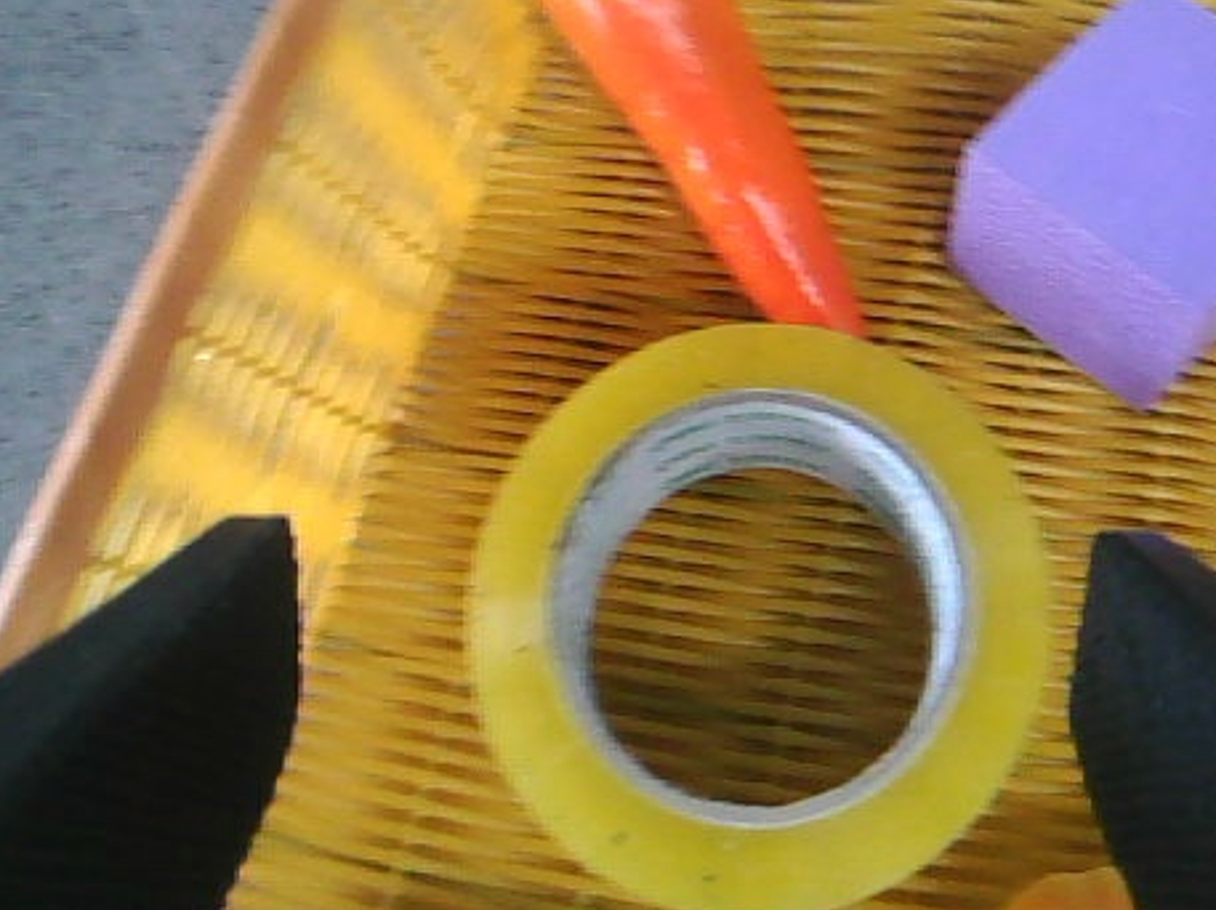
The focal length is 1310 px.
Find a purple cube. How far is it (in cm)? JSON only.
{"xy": [1137, 195], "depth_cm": 26.4}
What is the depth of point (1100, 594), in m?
0.11
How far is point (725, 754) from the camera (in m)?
0.28
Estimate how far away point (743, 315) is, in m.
0.32
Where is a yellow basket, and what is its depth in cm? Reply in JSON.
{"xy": [421, 235], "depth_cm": 32.2}
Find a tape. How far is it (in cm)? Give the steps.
Pixel: (730, 397)
Opposite edges: (472, 622), (1044, 622)
Span in pixels = 1044 - 472 = 572 px
True span ≈ 10.7 cm
Distance = focal length · true span / span in pixels = 1310 · 10.7 / 572 = 24.5 cm
